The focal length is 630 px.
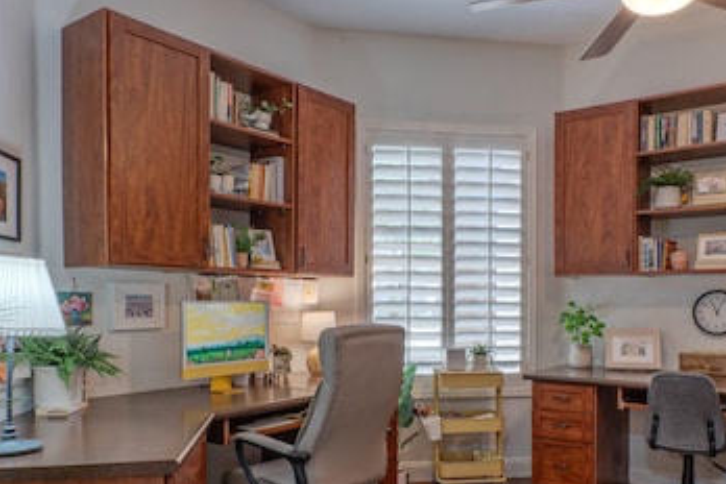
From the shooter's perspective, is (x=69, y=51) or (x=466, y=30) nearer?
(x=69, y=51)

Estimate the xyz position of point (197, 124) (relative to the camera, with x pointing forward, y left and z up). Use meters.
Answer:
(3.14, 0.79, 0.55)

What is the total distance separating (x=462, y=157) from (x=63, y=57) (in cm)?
248

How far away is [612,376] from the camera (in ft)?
12.1

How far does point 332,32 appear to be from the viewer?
14.6ft

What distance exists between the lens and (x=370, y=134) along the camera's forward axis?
4348 millimetres

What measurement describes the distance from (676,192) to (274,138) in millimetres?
2452

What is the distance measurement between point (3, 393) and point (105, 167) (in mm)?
1003

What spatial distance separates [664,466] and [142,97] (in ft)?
12.4

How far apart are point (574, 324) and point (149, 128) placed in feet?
9.22

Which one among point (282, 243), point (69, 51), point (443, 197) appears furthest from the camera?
point (443, 197)

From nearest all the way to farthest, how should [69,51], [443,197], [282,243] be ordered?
[69,51], [282,243], [443,197]

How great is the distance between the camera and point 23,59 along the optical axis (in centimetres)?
289

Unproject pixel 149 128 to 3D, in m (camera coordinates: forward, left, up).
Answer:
(2.95, 0.95, 0.50)

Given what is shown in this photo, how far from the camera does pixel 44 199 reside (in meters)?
2.96

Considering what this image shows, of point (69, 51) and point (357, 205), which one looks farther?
point (357, 205)

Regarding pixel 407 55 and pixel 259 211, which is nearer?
pixel 259 211

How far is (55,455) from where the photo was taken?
1.86m

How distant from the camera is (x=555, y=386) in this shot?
374cm

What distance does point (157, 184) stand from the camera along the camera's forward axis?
116 inches

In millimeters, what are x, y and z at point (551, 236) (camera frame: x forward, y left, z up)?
(4381, -1343, 28)

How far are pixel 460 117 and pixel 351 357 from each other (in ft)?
8.23

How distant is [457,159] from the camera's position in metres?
4.39
